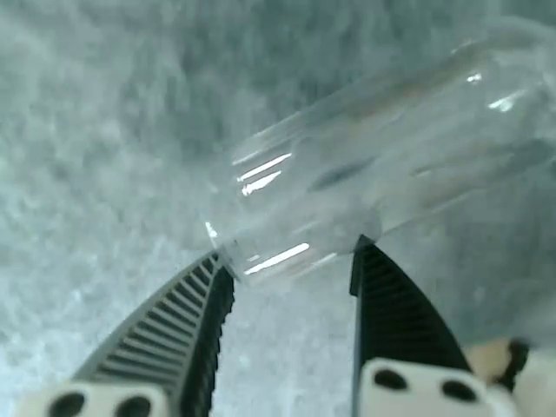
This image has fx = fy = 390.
Q1. Measure how much further back the point at (377, 309) is relative to the point at (398, 370). (Unit: cm) Use a full sentence.
A1. The depth gap between the point at (398, 370) and the farther point at (377, 309) is 2.5 cm.

Q2. Measure how much further back the point at (241, 329) is relative to the point at (172, 291). (Unit: cm) Use a full sentence.
A2. The depth gap between the point at (172, 291) and the farther point at (241, 329) is 6.7 cm.

Q3. Measure how much further back the point at (168, 288) is relative to the point at (124, 367). (Unit: cm) Use a full sentence.
A3. The depth gap between the point at (124, 367) and the farther point at (168, 288) is 2.6 cm.

Q4. distance between the point at (389, 375) and the point at (172, 291), in cm? Use a full sentence.
A4. The point at (389, 375) and the point at (172, 291) are 5.9 cm apart.

